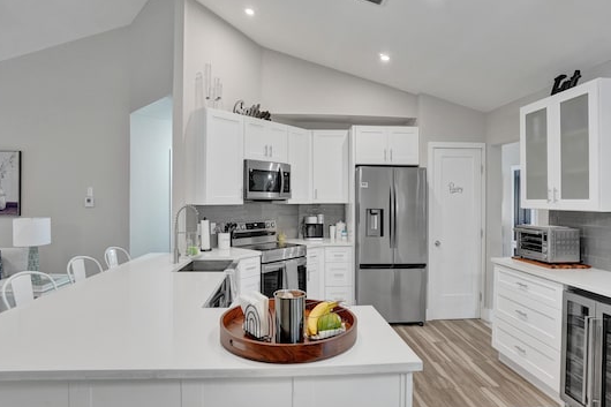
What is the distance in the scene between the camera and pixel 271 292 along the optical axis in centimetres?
378

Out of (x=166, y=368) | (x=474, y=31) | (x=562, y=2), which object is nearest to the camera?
(x=166, y=368)

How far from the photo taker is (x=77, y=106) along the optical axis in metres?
4.28

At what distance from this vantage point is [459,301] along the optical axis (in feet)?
15.0

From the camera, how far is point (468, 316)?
4574mm

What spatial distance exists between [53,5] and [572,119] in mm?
4701

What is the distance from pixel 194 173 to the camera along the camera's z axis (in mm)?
3541

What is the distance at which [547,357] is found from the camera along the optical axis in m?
2.74

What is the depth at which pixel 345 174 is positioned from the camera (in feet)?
15.1

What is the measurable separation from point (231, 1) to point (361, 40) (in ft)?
4.23

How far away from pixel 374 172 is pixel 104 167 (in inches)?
124

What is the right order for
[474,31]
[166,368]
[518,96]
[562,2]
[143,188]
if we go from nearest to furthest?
[166,368], [562,2], [474,31], [518,96], [143,188]

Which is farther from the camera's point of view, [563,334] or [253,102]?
[253,102]

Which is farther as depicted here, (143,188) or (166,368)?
(143,188)

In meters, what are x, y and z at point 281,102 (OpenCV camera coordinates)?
(-0.30, -1.26, 4.56)

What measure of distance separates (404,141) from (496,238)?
157 centimetres

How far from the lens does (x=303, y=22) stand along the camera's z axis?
348cm

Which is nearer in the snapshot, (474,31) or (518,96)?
(474,31)

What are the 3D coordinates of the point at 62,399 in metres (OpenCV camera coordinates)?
(-0.74, 0.60, 1.16)

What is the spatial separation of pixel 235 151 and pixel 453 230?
273cm

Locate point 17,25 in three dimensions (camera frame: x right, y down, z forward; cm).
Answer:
(-297, -183, 371)

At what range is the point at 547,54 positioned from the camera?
2.85 m

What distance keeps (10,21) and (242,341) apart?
432cm
